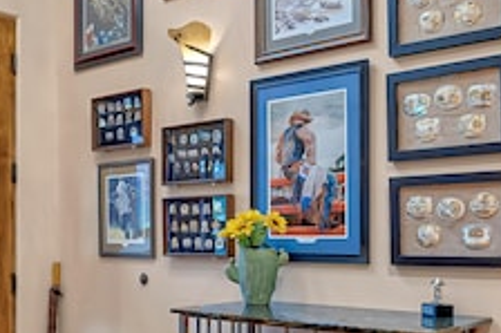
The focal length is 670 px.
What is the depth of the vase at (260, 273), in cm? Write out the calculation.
Edges: (225, 268), (282, 268)
True span ≈ 23.9 cm
Span in the image = 282 - 225 = 57 px
Distance = focal length * true span / span in the image = 670 * 23.9 / 57 = 280.9 cm
